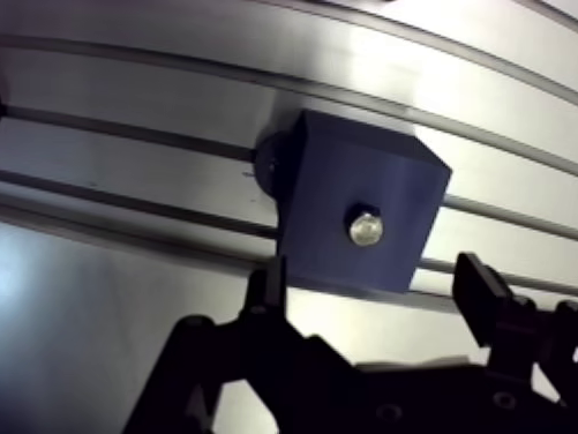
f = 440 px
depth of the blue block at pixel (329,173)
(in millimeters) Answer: ~209 mm
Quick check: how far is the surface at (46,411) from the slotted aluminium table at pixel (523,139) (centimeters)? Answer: ~48.6 cm
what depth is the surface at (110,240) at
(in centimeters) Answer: ~29.5 cm
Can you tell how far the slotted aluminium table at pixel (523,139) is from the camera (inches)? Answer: ~10.7 in
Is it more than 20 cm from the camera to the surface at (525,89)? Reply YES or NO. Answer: YES
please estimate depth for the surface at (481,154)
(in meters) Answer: ~0.276 m
